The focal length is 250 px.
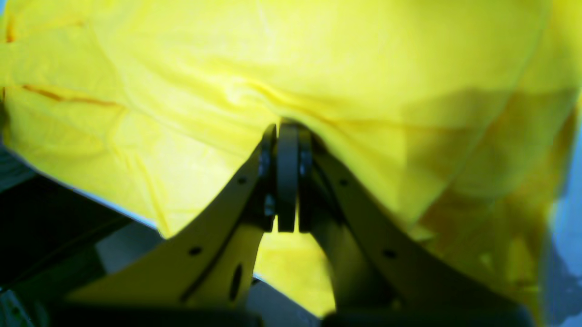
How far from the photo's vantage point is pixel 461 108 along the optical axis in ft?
0.291

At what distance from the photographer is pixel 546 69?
0.247 feet

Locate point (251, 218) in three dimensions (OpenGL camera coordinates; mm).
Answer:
(-13, -18, -81)

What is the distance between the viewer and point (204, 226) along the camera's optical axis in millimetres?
67

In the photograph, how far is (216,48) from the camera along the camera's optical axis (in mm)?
127

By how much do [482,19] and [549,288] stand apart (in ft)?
0.331

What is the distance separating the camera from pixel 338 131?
0.105m

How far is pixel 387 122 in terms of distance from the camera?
10.1 cm

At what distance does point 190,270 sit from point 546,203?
4.44 inches

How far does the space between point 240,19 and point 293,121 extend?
0.056m

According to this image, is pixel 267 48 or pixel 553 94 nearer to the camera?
pixel 553 94

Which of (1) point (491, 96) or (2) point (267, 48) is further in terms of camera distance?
(2) point (267, 48)

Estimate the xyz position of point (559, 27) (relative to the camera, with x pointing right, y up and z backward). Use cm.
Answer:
(7.8, 4.0, -7.0)

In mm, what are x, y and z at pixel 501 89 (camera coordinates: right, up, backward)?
(70, 25, -82)

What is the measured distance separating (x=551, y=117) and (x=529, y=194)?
2.6 centimetres

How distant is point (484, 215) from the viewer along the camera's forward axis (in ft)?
0.301

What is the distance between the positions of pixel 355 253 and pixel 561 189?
0.266 ft

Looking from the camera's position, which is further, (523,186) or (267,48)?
(267,48)

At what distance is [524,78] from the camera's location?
7.9cm

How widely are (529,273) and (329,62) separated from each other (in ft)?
0.369

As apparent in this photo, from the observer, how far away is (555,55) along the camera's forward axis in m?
0.073
